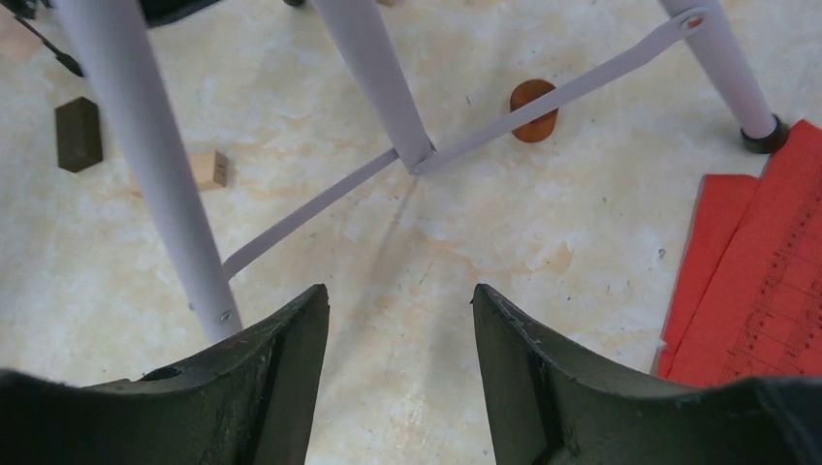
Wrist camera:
**Question:** Suppose the silver leg at column 104, row 23 and the tan wooden block at column 209, row 162 traded spots. Would the silver leg at column 104, row 23 then be nearer the camera than the tan wooden block at column 209, row 162?
**Answer:** No.

**Question:** Suppose you list the objects from nearest to farthest relative to the camera. Is the tan wooden block at column 209, row 162 listed later than the silver leg at column 104, row 23?
**Answer:** Yes.

